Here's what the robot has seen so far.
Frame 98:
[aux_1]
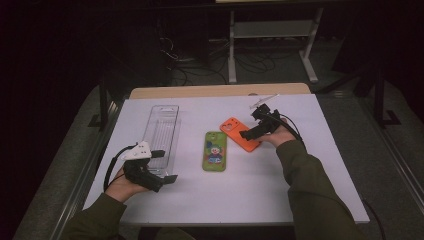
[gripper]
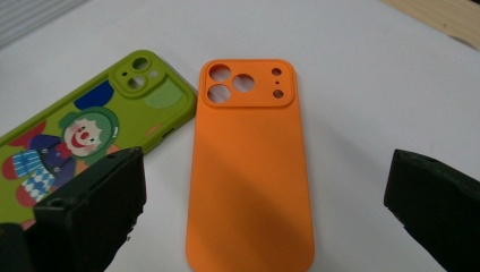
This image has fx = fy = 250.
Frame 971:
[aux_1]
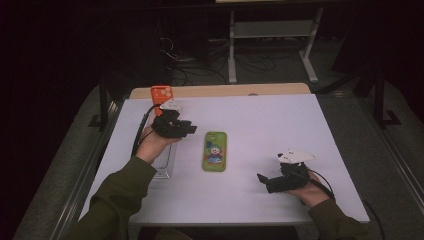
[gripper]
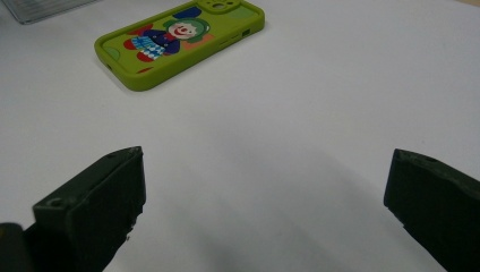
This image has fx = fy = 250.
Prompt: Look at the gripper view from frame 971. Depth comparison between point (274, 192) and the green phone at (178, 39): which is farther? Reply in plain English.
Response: Between point (274, 192) and the green phone at (178, 39), the object deeper in the scene is the green phone at (178, 39).

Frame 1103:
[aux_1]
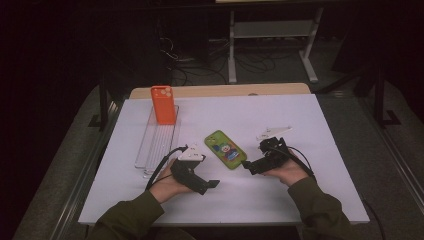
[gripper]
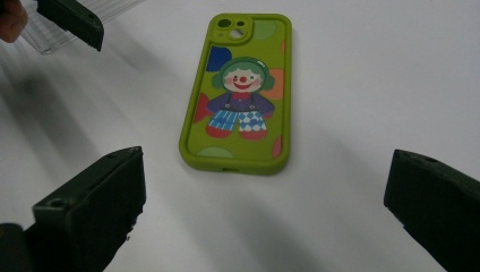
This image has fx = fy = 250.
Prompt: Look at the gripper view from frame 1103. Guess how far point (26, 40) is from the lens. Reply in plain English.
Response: The range from the camera to point (26, 40) is 10.1 in.

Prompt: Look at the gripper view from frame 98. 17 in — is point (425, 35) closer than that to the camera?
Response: Yes

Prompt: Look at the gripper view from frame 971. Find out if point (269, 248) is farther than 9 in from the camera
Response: No

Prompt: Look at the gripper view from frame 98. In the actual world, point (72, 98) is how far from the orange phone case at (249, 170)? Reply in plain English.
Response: Between point (72, 98) and the orange phone case at (249, 170), the distance is 5.7 in.

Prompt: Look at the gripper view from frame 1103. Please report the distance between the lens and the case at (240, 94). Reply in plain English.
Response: From where the picture was taken, the case at (240, 94) is about 7.3 in away.

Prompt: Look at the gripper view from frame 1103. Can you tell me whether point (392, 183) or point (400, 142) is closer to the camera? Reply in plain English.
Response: Between point (392, 183) and point (400, 142), the one that comes first in depth is point (392, 183).

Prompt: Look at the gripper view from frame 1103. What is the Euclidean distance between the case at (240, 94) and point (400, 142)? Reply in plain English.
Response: A straight line from the case at (240, 94) to point (400, 142) would be 4.6 in long.

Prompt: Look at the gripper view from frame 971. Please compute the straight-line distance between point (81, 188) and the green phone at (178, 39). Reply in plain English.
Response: The green phone at (178, 39) lies at a distance from point (81, 188) of about 7.3 in.

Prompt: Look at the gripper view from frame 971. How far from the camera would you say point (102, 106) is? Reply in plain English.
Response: Measured from the camera, point (102, 106) is 7.2 in away.

